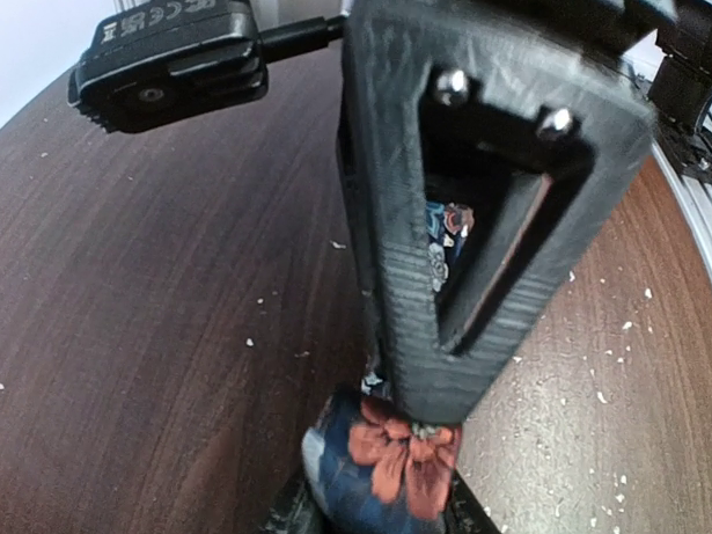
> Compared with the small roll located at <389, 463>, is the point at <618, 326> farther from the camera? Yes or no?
Yes
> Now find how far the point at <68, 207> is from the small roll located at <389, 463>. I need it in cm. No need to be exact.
Just about 27 centimetres.
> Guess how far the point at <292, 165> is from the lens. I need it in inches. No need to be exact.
Around 9 inches.
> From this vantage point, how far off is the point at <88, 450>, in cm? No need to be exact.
I'd say 13 centimetres.
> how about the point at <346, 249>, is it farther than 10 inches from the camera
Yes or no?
No
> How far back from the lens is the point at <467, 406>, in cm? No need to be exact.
The depth is 7 centimetres.
